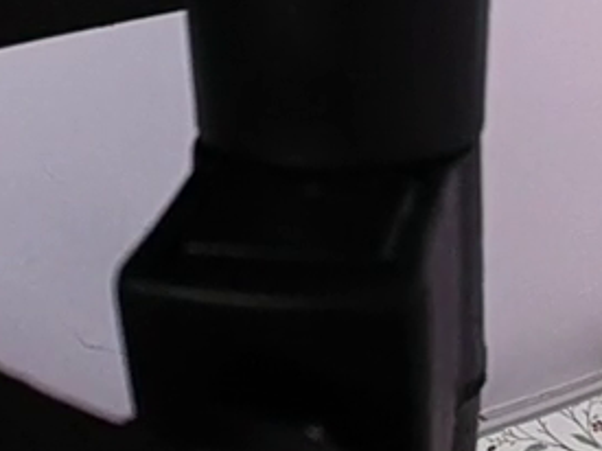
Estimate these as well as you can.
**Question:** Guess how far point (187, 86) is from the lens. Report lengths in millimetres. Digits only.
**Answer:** 507

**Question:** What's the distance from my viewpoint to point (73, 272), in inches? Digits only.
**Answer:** 21.5

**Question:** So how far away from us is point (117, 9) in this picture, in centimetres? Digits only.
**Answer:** 7.6

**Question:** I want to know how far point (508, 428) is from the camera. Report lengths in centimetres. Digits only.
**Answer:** 61.2

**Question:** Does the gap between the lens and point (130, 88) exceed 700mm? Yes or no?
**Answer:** no

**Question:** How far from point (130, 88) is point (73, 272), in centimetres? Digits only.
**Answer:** 14.9

